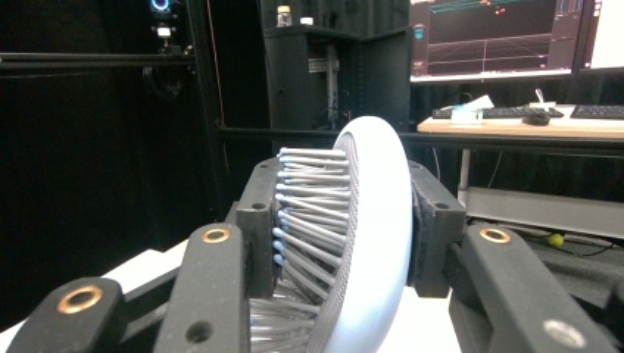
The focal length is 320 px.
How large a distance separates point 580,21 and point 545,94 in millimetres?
461

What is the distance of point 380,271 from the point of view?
3.00 inches

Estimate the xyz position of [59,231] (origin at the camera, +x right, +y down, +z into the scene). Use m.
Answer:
(-0.801, 0.173, 1.011)

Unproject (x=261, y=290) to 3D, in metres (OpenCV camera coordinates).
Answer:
(-0.013, 0.030, 0.086)

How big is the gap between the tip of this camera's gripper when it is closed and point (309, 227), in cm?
2.3

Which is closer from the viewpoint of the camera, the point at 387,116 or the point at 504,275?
the point at 504,275

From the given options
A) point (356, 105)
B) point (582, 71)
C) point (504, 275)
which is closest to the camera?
point (504, 275)

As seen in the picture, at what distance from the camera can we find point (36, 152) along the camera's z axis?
3.056ft

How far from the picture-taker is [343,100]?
6.471ft

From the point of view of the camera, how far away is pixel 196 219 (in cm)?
149.4

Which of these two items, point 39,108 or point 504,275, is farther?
point 39,108

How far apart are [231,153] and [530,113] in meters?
1.189

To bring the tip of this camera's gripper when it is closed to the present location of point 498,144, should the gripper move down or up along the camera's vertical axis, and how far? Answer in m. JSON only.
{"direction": "up", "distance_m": 0.101}

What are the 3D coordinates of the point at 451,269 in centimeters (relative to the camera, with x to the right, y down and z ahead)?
(3.5, 2.3, 7.9)

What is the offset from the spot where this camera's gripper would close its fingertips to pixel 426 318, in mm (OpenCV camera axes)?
(126, 156, 258)

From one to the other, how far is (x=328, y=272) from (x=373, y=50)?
1.773 metres

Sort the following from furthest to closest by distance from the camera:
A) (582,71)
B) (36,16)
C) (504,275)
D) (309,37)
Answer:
1. (309,37)
2. (582,71)
3. (36,16)
4. (504,275)

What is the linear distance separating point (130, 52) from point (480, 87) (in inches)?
56.59

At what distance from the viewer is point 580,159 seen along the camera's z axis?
1508mm

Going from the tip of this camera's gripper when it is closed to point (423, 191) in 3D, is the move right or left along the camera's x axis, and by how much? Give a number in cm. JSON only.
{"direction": "right", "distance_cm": 2.3}

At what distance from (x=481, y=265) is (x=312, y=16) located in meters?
2.174

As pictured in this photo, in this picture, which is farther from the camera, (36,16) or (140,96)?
(140,96)

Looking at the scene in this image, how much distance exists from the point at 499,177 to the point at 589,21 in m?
0.761

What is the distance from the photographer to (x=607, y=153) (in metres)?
0.797

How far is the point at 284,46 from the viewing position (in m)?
1.466

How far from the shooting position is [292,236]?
9.3 centimetres

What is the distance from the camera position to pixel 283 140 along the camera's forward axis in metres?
1.247
